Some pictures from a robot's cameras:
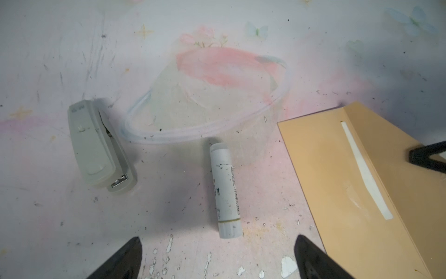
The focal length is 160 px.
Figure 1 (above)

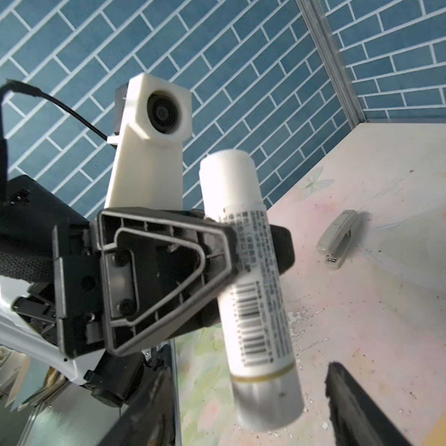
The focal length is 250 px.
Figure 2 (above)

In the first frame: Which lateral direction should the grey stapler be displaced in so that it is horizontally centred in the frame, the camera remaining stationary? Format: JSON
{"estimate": "right"}
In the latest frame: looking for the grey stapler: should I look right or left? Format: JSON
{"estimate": "right"}
